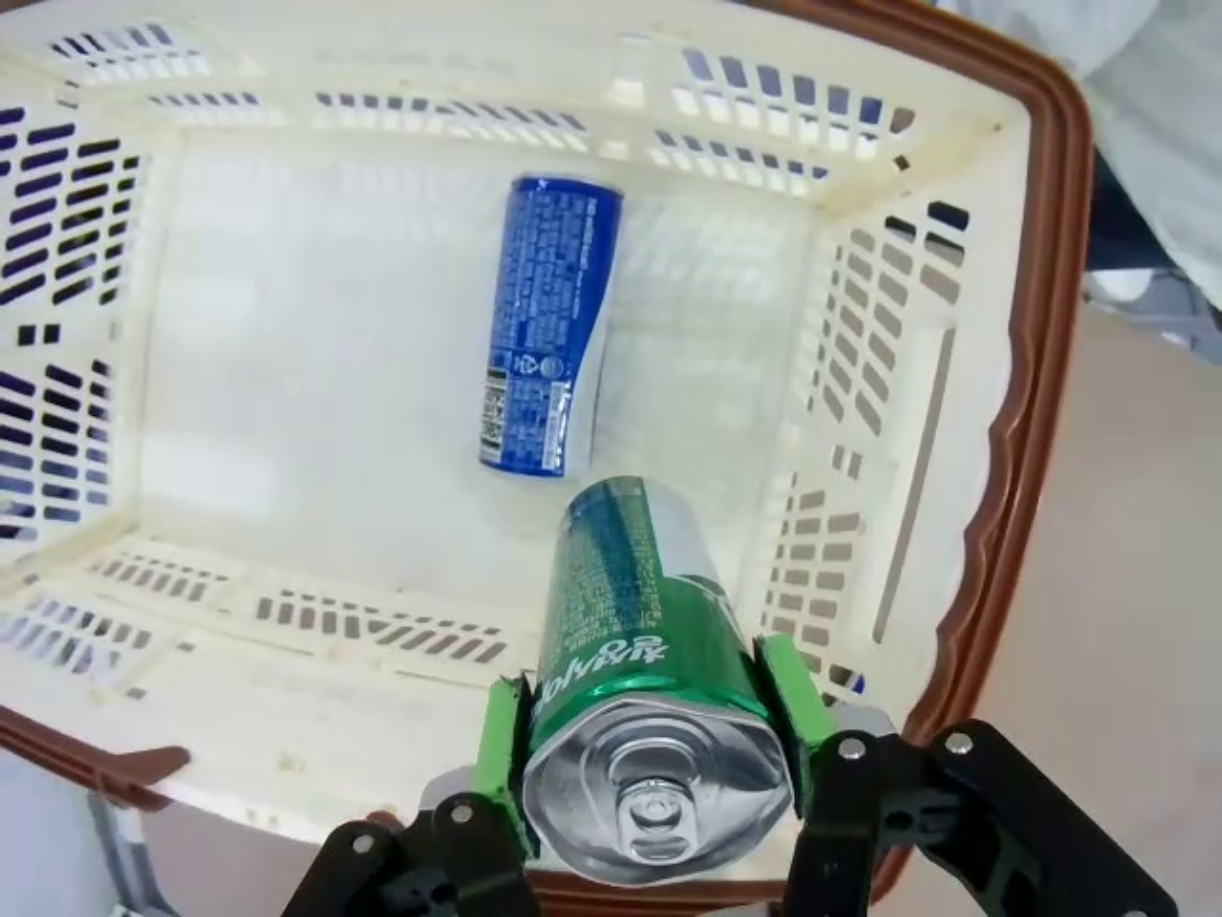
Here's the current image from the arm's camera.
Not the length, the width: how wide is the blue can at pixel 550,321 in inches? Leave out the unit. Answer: 1.7
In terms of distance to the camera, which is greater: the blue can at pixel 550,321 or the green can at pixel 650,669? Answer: blue can
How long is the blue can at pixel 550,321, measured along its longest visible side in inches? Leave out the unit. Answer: 5.0
